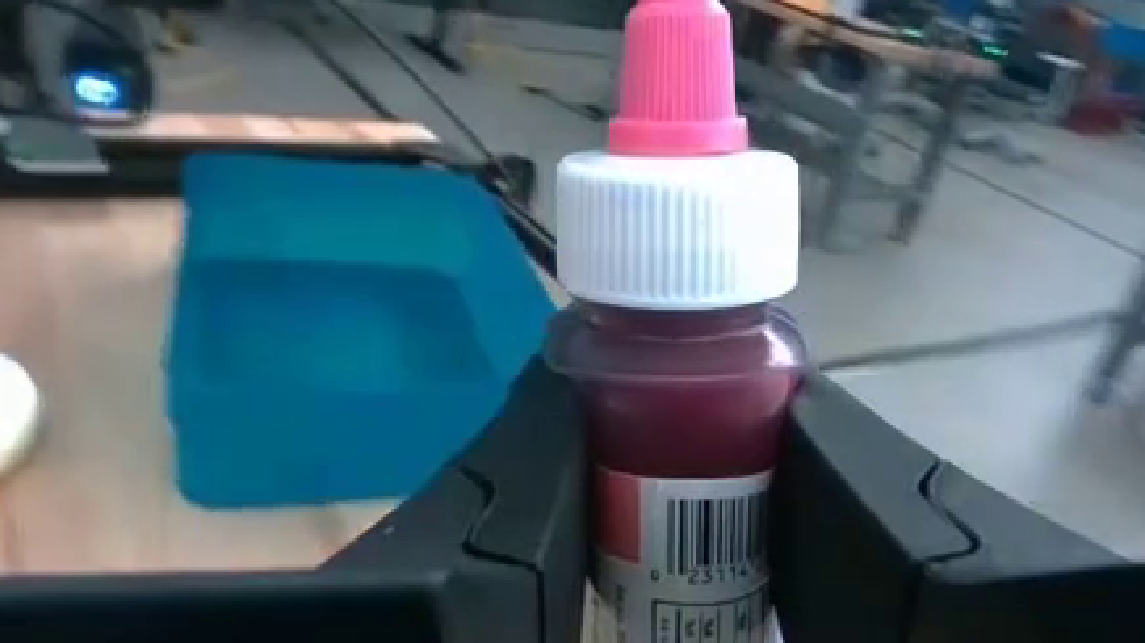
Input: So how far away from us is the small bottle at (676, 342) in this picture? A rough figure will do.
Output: 0.09 m
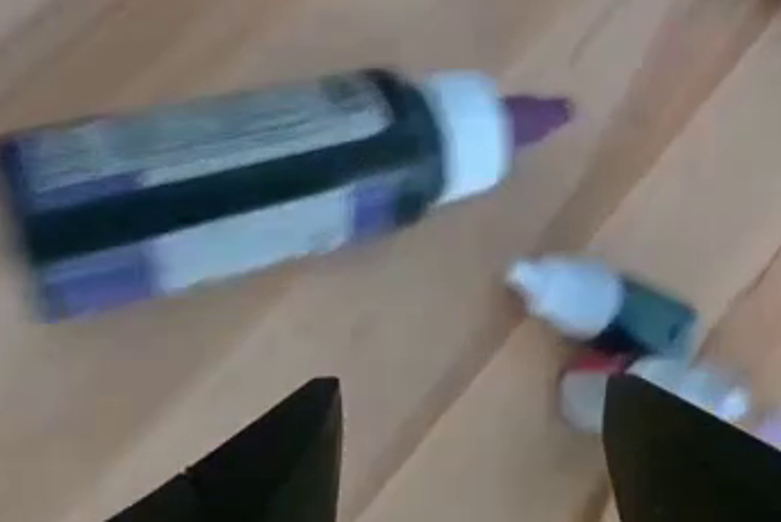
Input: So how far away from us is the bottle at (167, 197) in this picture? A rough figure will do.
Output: 0.12 m
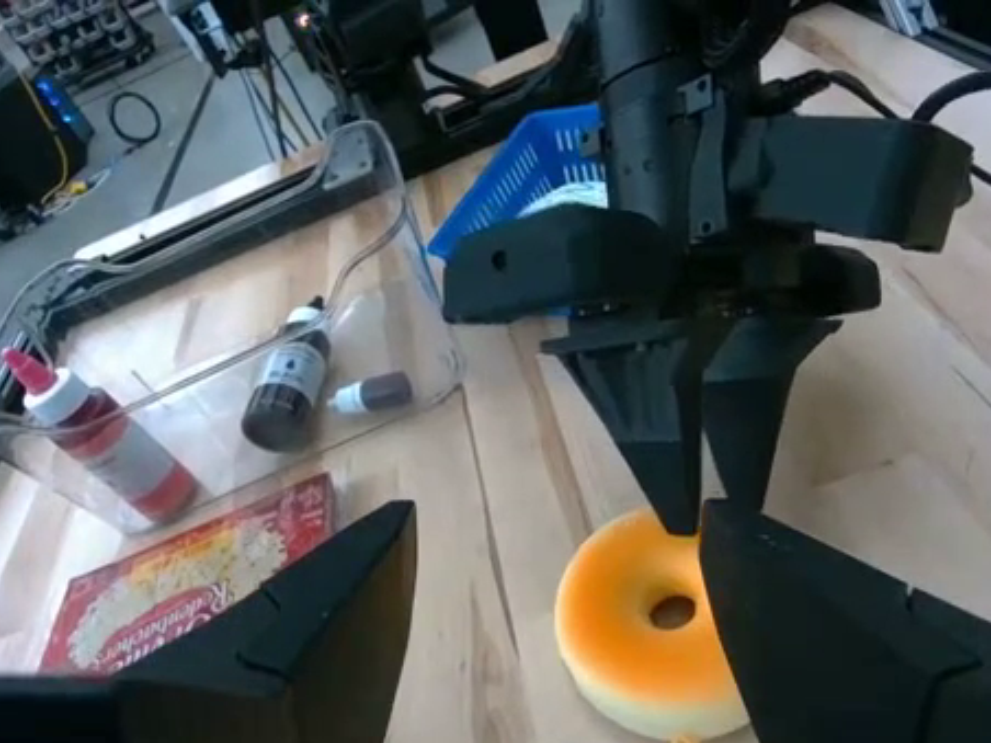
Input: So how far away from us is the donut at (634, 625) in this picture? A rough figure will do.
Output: 0.24 m
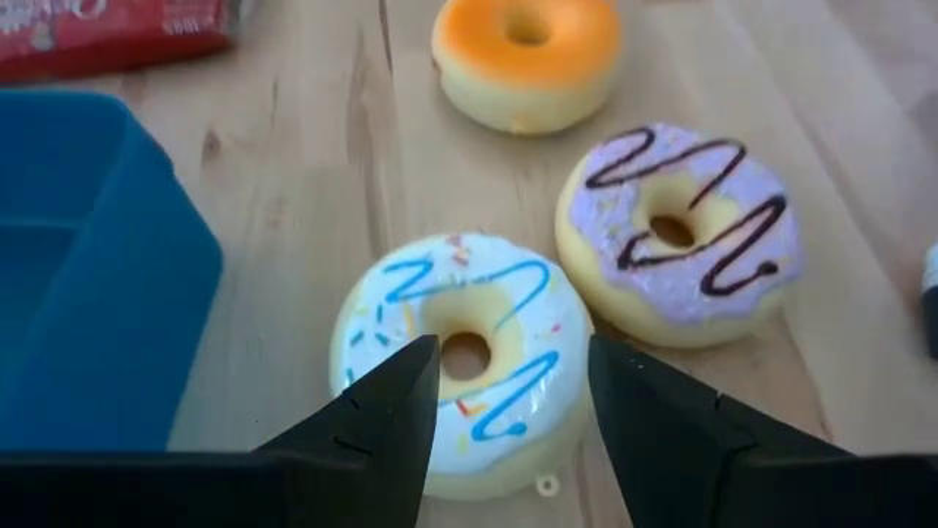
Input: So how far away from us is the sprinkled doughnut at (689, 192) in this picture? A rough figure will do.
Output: 0.16 m
